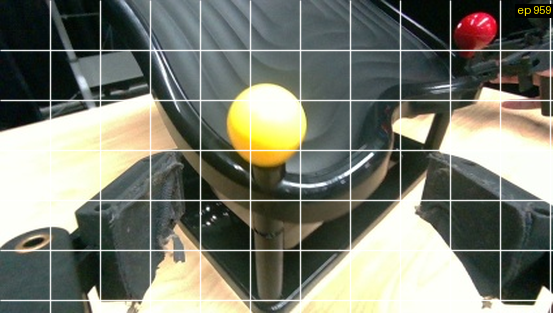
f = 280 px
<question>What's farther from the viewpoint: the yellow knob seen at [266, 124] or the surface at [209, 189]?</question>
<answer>The surface at [209, 189].</answer>
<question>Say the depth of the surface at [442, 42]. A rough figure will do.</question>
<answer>Around 28 cm.</answer>
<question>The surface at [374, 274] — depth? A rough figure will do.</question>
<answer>Around 21 cm.</answer>
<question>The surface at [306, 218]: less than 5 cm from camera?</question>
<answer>No.</answer>
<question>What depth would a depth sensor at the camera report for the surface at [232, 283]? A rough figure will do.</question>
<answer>Around 19 cm.</answer>
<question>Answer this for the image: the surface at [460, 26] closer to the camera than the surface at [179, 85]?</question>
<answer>No.</answer>
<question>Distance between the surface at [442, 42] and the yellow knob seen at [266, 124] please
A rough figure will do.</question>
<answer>Around 26 cm.</answer>
